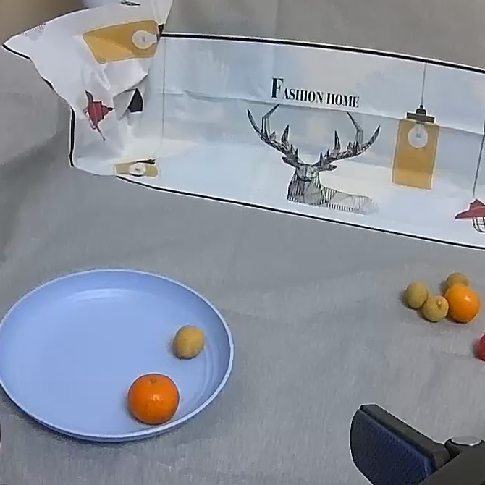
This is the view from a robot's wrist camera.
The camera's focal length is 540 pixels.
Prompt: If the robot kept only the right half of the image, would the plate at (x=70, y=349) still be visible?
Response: no

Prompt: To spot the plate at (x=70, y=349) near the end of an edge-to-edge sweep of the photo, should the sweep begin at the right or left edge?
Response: right

